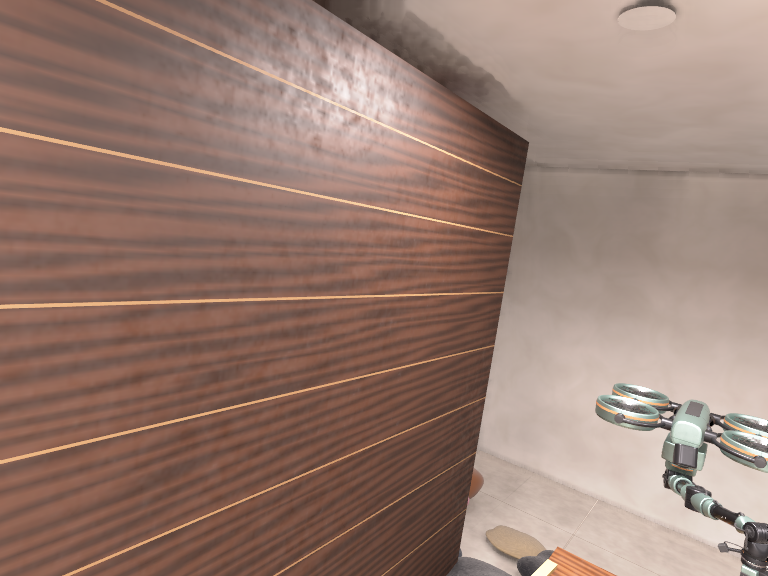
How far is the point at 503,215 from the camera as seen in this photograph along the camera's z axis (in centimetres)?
274.8

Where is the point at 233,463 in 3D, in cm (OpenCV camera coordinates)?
(-46.6, 54.3, 150.9)

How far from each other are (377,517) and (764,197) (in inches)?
148.26

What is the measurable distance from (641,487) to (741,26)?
3.865 meters

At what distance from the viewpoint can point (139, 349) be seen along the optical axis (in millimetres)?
1204

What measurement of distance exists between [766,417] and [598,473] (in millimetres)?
1410

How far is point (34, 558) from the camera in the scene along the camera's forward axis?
1.098 m

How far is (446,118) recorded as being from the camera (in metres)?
2.108

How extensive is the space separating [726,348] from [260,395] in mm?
3932

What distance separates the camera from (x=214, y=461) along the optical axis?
1449 mm

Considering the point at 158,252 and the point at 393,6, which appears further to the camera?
the point at 393,6

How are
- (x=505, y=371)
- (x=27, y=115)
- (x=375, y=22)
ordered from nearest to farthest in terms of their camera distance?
(x=27, y=115) < (x=375, y=22) < (x=505, y=371)

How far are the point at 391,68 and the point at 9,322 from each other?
140.3 centimetres

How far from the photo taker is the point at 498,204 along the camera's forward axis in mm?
2671

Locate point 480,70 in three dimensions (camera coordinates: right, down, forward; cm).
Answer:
(48.0, -108.1, 242.3)

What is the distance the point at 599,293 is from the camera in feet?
14.697

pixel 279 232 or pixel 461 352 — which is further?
pixel 461 352

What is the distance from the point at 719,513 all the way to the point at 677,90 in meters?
1.846

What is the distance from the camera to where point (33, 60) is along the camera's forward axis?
36.79 inches

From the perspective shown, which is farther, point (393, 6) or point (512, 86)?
point (512, 86)

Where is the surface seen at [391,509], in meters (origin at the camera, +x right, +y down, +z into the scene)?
(0.036, 1.064, 2.340)

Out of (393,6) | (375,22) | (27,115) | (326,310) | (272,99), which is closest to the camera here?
(27,115)

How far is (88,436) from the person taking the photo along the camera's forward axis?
114.4cm
